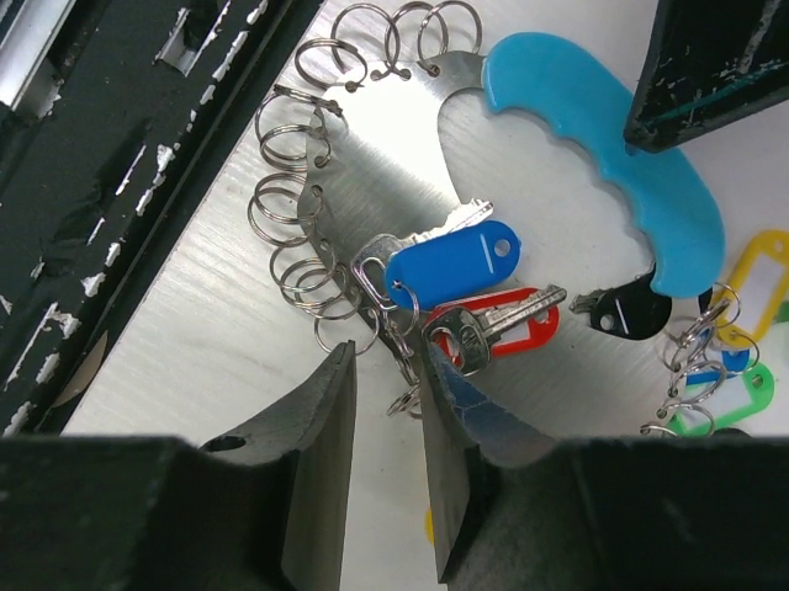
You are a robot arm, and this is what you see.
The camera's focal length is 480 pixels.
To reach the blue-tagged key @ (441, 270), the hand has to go right.
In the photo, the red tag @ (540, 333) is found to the right of the gripper.
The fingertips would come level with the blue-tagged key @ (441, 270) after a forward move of 27 mm.
